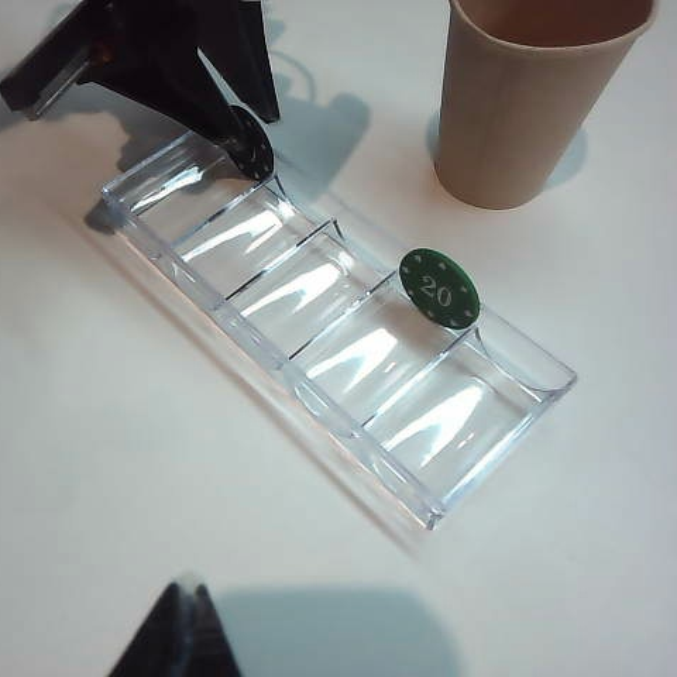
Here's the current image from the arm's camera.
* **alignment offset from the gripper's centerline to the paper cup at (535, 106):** 11.8 cm to the right / 2.7 cm up
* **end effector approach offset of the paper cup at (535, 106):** 20.3 cm
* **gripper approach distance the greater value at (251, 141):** 24.5 cm
